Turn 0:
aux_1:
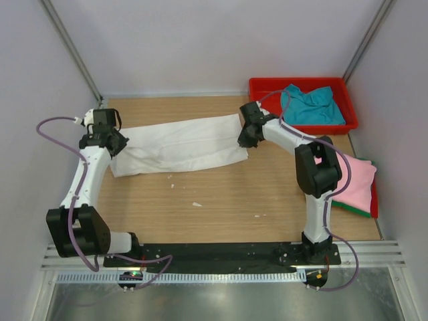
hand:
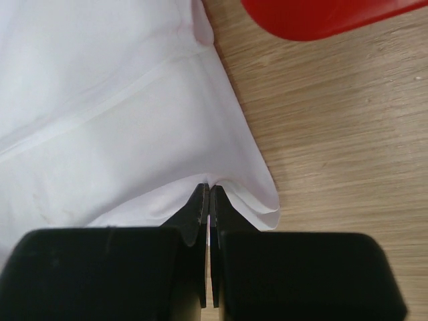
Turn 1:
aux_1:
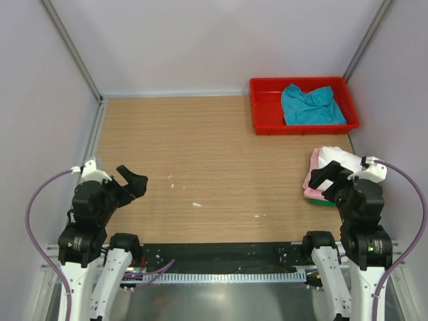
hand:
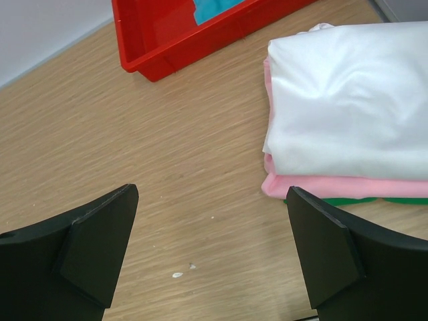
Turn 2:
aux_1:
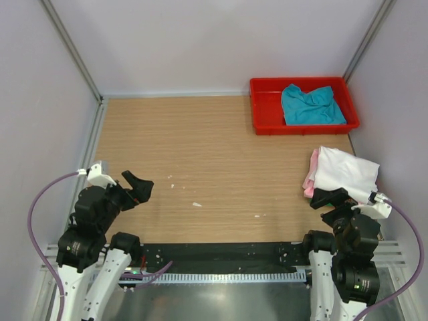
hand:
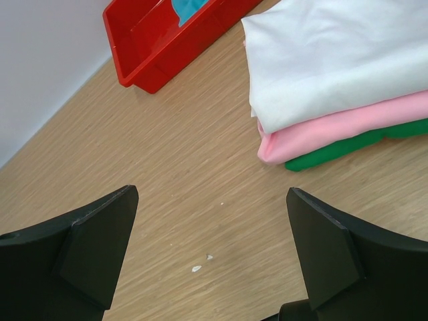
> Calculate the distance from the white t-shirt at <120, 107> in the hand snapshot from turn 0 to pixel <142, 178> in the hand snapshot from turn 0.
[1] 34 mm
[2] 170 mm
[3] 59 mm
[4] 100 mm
[3]
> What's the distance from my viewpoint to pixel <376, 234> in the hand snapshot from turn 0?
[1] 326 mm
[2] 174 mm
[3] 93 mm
[2]
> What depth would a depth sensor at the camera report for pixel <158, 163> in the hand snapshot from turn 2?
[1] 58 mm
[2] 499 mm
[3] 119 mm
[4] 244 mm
[2]
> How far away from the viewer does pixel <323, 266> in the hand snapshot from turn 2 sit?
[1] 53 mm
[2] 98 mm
[2]
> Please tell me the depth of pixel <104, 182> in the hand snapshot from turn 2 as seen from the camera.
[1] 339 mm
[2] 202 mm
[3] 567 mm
[3]
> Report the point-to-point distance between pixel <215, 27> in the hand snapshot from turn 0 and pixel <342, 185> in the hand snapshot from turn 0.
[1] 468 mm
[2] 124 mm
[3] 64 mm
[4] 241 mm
[2]
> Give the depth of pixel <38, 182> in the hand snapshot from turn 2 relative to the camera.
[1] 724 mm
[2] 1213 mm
[1]
